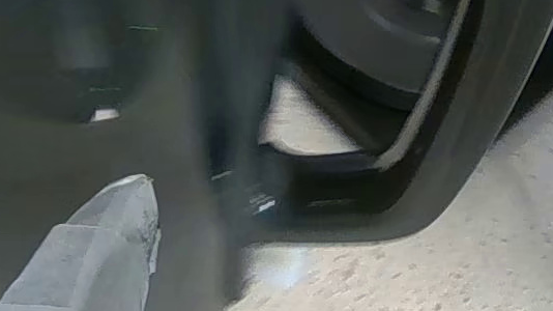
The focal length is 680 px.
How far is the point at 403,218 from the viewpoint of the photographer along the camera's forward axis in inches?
7.83

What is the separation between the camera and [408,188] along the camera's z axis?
19.1 cm

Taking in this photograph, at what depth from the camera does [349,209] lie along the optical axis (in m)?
0.204

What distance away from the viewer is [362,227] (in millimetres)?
204
